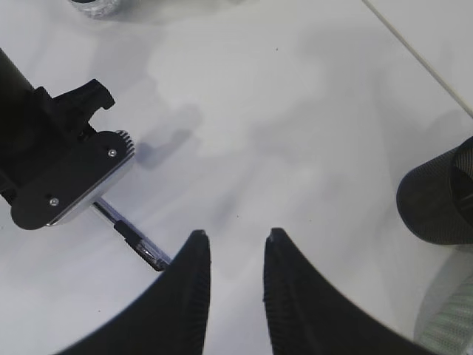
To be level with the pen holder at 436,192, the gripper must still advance 0.145 m.
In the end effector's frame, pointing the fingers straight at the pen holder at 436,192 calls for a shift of 0.159 m right and 0.064 m down.
